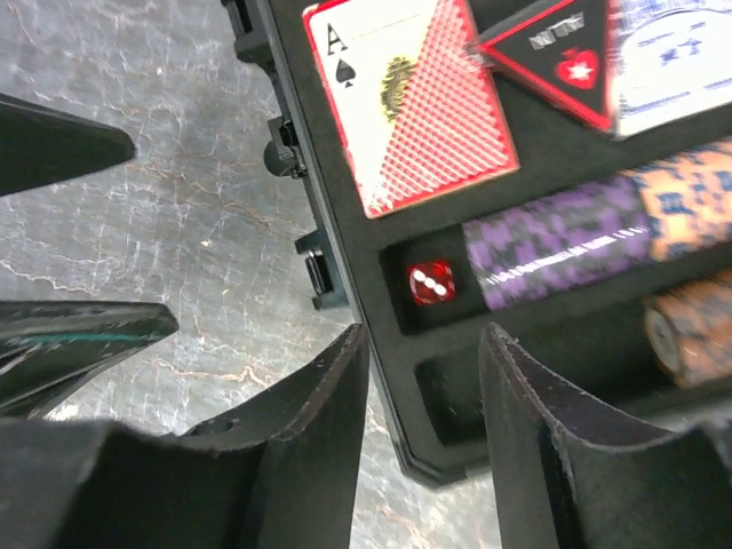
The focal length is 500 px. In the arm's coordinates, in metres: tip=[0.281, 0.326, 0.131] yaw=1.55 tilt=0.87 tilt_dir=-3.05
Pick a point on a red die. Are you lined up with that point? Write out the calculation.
Red die: at (429, 275)
Going straight down, the gripper lands at: (447, 309)
Gap right in the image ≈ -0.007 m
Gap up in the image ≈ 0.015 m
Image right, in the arm's axes = (cos(yaw), sin(yaw)) = (cos(1.55), sin(1.55)) = (0.021, 1.000)
Image up, in the arm's axes = (-sin(yaw), cos(yaw)) = (-1.000, 0.021)
Move = gap right · image right + gap up · image up = -0.007 · (0.021, 1.000) + 0.015 · (-1.000, 0.021) = (-0.015, -0.007) m
New position = tip + move = (0.281, 0.326) + (-0.015, -0.007) = (0.266, 0.319) m
Distance to move = √((-0.015)² + (-0.007)²) = 0.017 m
Lined up (within 0.02 m)? 0.017 < 0.02, so yes
